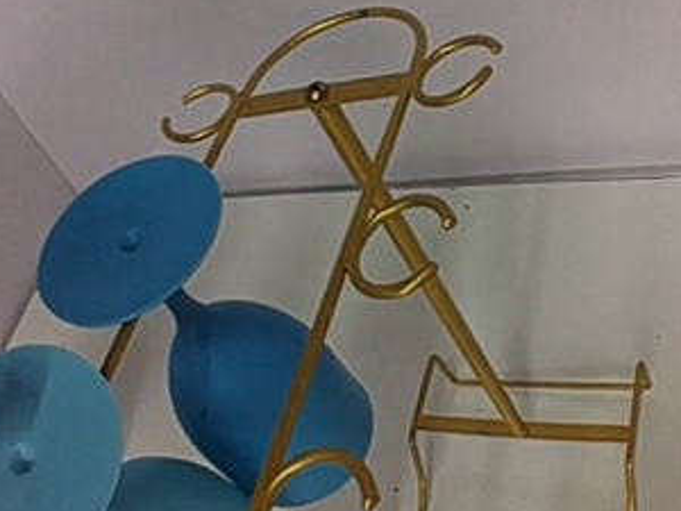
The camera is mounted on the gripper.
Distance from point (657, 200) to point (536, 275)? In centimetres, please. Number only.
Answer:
12.2
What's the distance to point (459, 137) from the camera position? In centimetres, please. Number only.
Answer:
69.4
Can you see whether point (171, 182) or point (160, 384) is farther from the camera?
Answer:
point (160, 384)
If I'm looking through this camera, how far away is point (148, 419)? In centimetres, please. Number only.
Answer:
67.3
